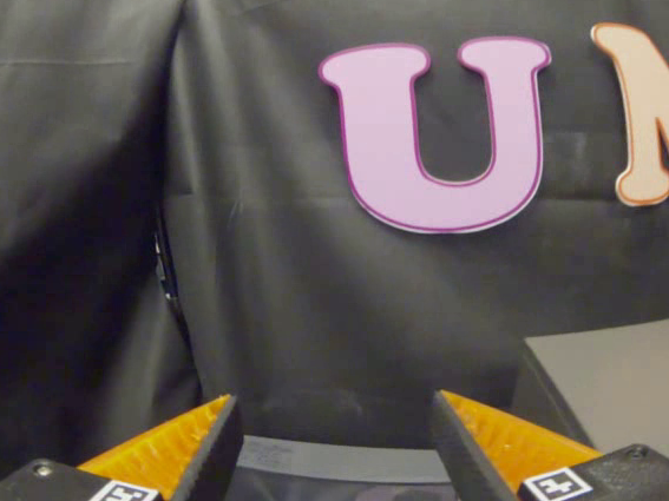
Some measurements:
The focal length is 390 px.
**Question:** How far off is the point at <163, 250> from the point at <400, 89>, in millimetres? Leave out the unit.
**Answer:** 422

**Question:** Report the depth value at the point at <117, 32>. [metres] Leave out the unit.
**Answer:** 0.383

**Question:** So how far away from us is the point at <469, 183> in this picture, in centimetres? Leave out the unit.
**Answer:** 47.4

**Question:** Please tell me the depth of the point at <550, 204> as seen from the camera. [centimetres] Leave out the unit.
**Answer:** 45.2

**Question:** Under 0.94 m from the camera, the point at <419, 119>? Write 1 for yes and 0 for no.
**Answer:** 1

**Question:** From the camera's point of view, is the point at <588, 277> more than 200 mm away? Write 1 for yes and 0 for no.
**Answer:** 1

